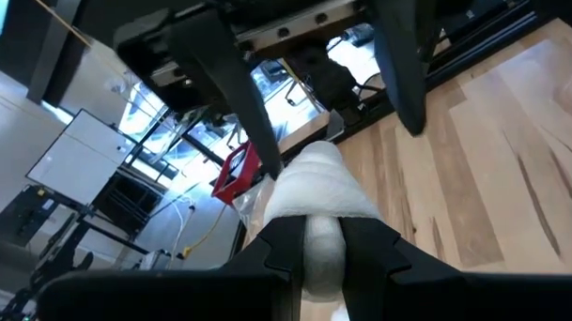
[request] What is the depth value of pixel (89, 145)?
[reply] Its depth is about 3.99 m.
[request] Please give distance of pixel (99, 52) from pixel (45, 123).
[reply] About 1.27 m, straight-line.
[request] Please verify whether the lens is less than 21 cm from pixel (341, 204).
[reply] Yes
